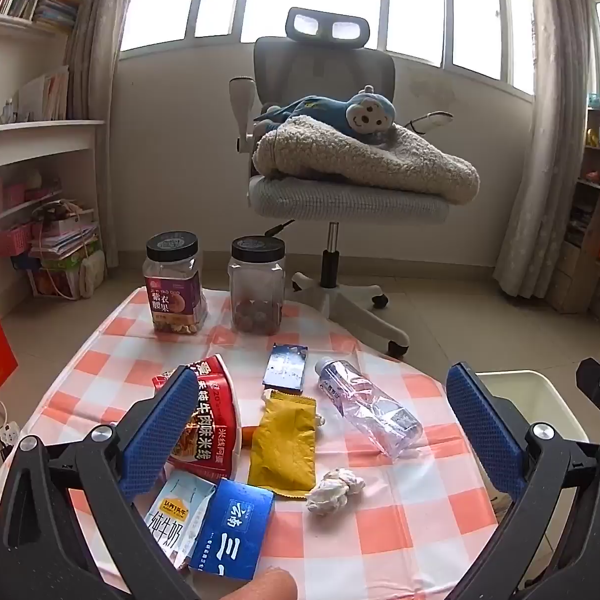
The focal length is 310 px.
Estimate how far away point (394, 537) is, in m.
0.227
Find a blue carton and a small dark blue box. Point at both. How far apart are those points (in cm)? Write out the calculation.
Blue carton: pixel (235, 528), depth ≈ 19.7 cm
Small dark blue box: pixel (285, 360), depth ≈ 45.3 cm
Difference across the image ≈ 10.1 cm
Depth difference = 45.3 − 19.7 = 25.6 cm
Total distance = √(difference across the image² + depth difference²) = √(10.1² + 25.6²) = 27.5 cm
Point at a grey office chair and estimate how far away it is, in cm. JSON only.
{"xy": [344, 193], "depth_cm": 58.9}
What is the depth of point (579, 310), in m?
1.286
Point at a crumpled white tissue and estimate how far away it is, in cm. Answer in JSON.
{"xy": [334, 491], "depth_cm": 24.7}
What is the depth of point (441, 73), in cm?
111.1
